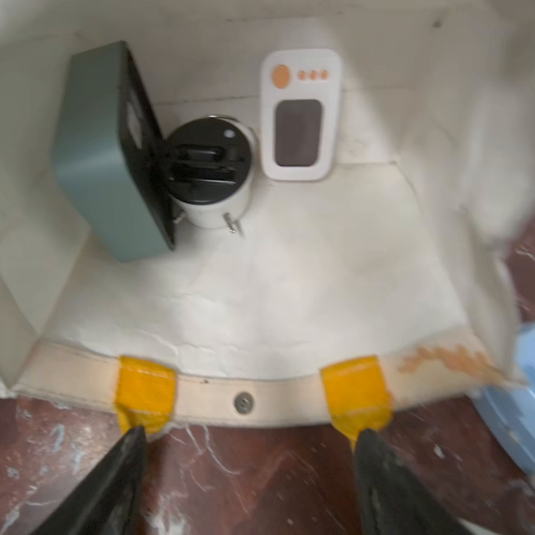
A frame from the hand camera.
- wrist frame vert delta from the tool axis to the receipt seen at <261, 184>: no receipt in view
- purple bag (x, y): not in this picture
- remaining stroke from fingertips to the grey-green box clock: 11.2 cm
